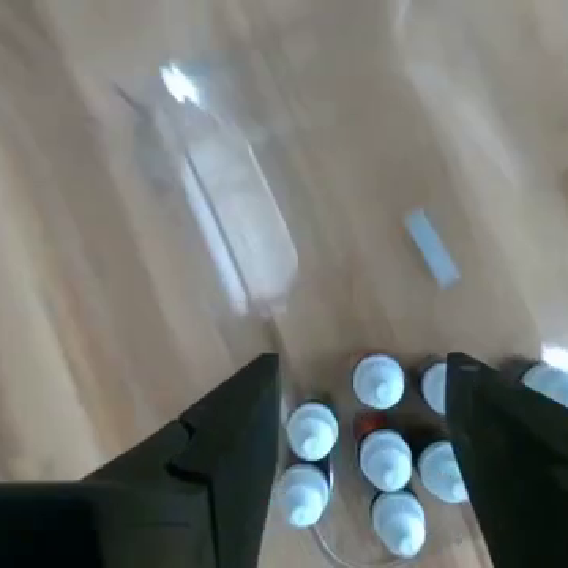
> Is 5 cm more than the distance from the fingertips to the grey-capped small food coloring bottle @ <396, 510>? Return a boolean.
false
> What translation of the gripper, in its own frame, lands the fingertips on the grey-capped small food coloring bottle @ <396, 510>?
right by 1.6 cm, down by 8.2 cm and forward by 4.5 cm
